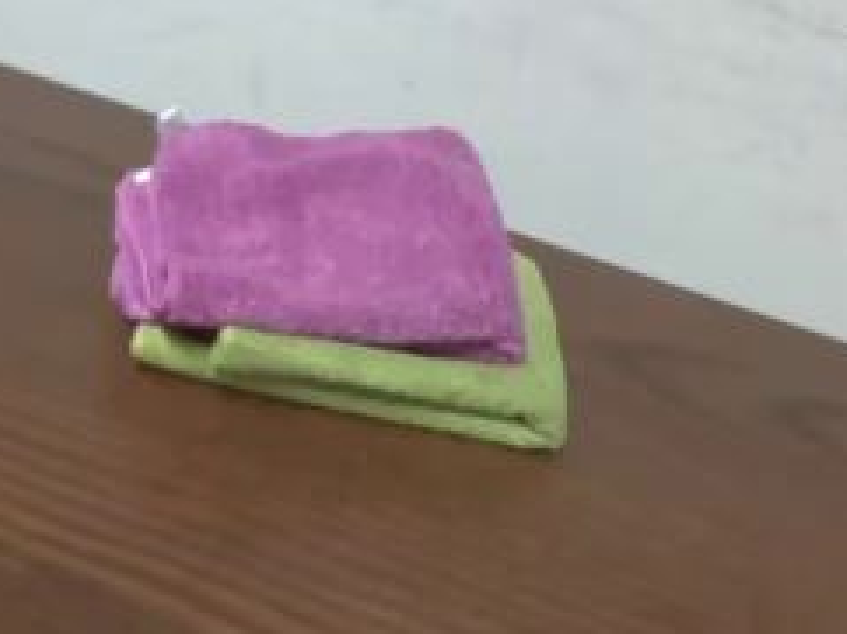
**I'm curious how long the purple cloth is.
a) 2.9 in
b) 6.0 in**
b) 6.0 in

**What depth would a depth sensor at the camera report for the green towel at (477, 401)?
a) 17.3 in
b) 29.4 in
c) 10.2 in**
a) 17.3 in

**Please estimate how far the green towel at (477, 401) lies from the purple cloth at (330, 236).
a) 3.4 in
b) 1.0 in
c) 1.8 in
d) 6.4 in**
a) 3.4 in

